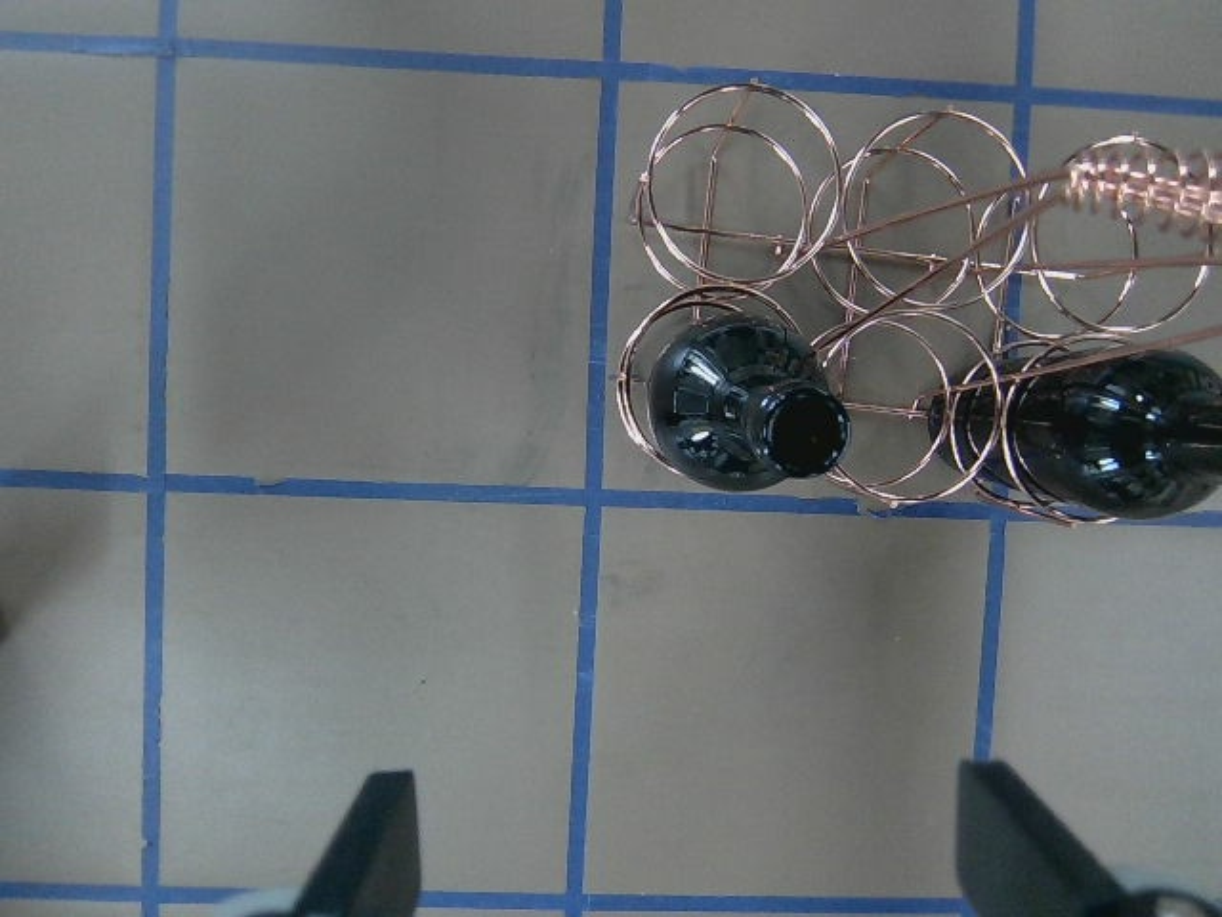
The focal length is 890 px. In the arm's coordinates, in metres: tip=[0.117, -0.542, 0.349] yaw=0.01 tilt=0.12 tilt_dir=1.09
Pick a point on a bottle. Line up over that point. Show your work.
Bottle: pixel (745, 411)
Where the gripper would land: (609, 565)
Offset right in the image ≈ 0.036 m
Offset up in the image ≈ 0.073 m
Image right, in the arm's axes = (cos(yaw), sin(yaw)) = (cos(0.01), sin(0.01)) = (1.000, 0.010)
Image up, in the arm's axes = (-sin(yaw), cos(yaw)) = (-0.010, 1.000)
Move = offset right × image right + offset up × image up = 0.036 × (1.000, 0.010) + 0.073 × (-0.010, 1.000) = (0.035, 0.073) m
New position = tip + move = (0.117, -0.542) + (0.035, 0.073) = (0.152, -0.469) m
Length of the move = √(0.035² + 0.073²) = 0.081 m
Lined up already (within 0.02 m)? 0.081 ≥ 0.02, so no
